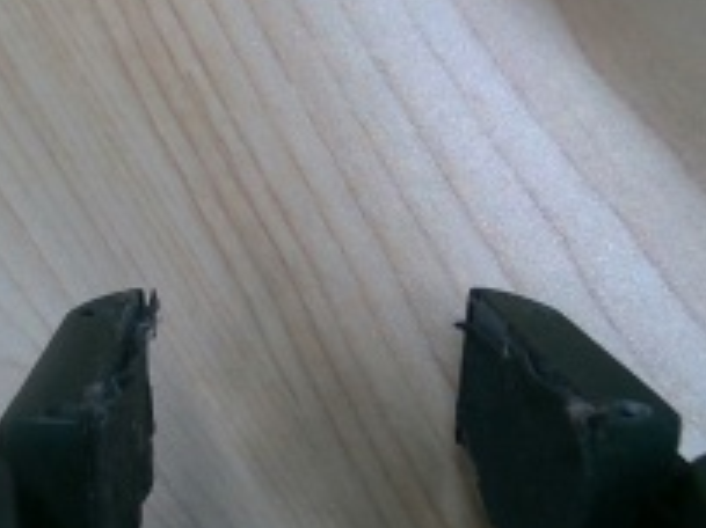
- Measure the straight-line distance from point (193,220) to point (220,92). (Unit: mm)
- 24 millimetres.
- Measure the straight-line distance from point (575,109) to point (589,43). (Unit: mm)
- 11 millimetres.
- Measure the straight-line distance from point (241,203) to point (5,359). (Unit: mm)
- 51 millimetres.
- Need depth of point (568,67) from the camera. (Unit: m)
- 0.125 metres.
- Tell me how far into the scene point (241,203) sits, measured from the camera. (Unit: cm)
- 12.7 centimetres.
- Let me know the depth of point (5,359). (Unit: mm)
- 126 millimetres.
